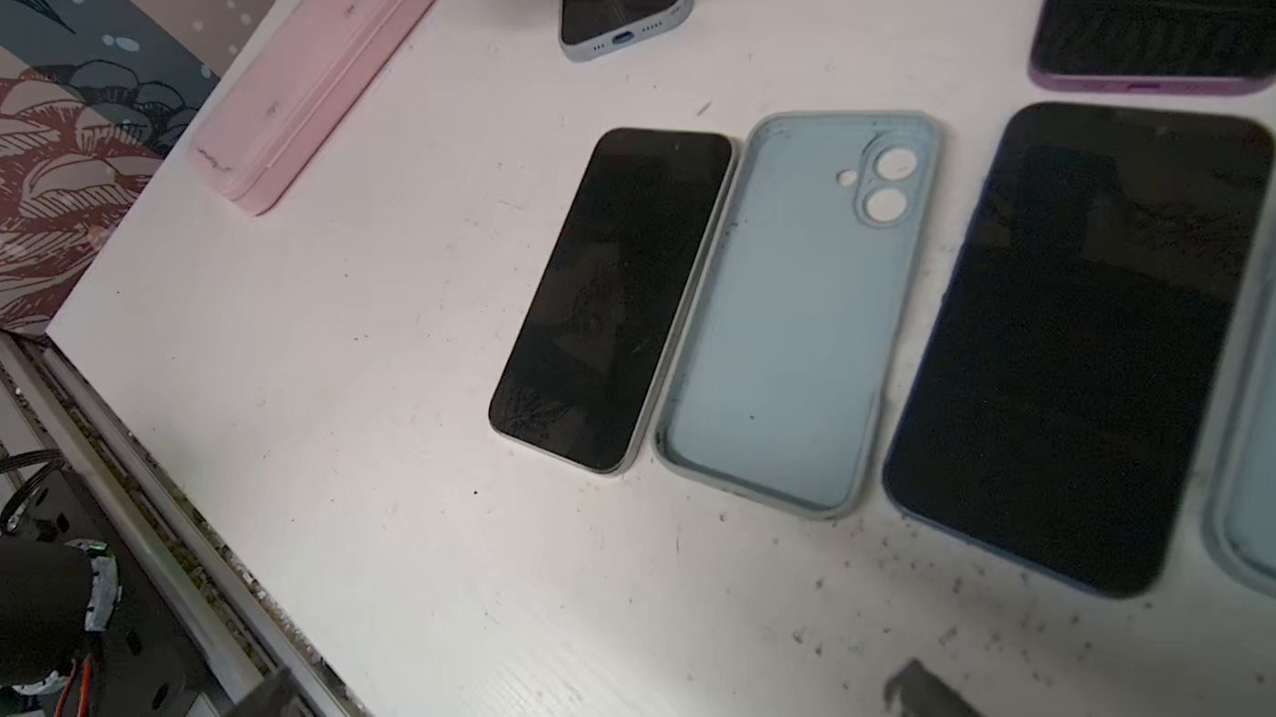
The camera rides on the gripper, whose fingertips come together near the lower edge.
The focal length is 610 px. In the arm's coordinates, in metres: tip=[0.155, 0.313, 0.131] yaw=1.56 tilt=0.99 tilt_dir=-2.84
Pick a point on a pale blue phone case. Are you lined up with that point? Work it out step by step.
Pale blue phone case: pixel (622, 33)
Spot straight below the gripper: (760, 694)
Gap right in the image ≈ -0.038 m
Gap up in the image ≈ 0.288 m
Image right, in the arm's axes = (cos(yaw), sin(yaw)) = (cos(1.56), sin(1.56)) = (0.011, 1.000)
Image up, in the arm's axes = (-sin(yaw), cos(yaw)) = (-1.000, 0.011)
Move = gap right × image right + gap up × image up = -0.038 × (0.011, 1.000) + 0.288 × (-1.000, 0.011) = (-0.288, -0.035) m
Goal = tip + move = (0.155, 0.313) + (-0.288, -0.035) = (-0.133, 0.278) m
Distance to move = √((-0.288)² + (-0.035)²) = 0.290 m
Lined up (within 0.02 m)? 0.290 ≥ 0.02, so no
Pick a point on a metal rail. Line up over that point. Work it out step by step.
Metal rail: pixel (238, 580)
Spot straight below the gripper: (760, 694)
Gap right in the image ≈ -0.256 m
Gap up in the image ≈ 0.044 m
Image right, in the arm's axes = (cos(yaw), sin(yaw)) = (cos(1.56), sin(1.56)) = (0.011, 1.000)
Image up, in the arm's axes = (-sin(yaw), cos(yaw)) = (-1.000, 0.011)
Move = gap right × image right + gap up × image up = -0.256 × (0.011, 1.000) + 0.044 × (-1.000, 0.011) = (-0.047, -0.256) m
Goal = tip + move = (0.155, 0.313) + (-0.047, -0.256) = (0.108, 0.057) m
Distance to move = √((-0.047)² + (-0.256)²) = 0.260 m
Already lined up (within 0.02 m)? 0.260 ≥ 0.02, so no
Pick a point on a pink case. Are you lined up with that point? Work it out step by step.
Pink case: pixel (316, 95)
Spot straight below the gripper: (760, 694)
Gap right in the image ≈ -0.239 m
Gap up in the image ≈ 0.315 m
Image right, in the arm's axes = (cos(yaw), sin(yaw)) = (cos(1.56), sin(1.56)) = (0.011, 1.000)
Image up, in the arm's axes = (-sin(yaw), cos(yaw)) = (-1.000, 0.011)
Move = gap right × image right + gap up × image up = -0.239 × (0.011, 1.000) + 0.315 × (-1.000, 0.011) = (-0.318, -0.236) m
Goal = tip + move = (0.155, 0.313) + (-0.318, -0.236) = (-0.163, 0.077) m
Distance to move = √((-0.318)² + (-0.236)²) = 0.396 m
Lined up (within 0.02 m)? 0.396 ≥ 0.02, so no
